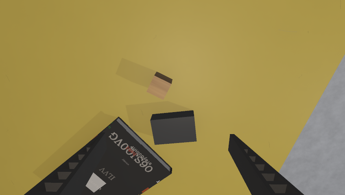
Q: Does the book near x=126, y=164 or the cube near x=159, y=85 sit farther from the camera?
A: The book.
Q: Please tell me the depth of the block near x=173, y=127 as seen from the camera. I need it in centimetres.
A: 28.5 cm.
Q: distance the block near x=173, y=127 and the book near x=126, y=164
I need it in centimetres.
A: 11.1 cm.
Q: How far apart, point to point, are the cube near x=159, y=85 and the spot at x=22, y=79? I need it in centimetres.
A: 21.8 cm.
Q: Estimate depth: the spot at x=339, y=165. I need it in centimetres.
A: 122.8 cm.
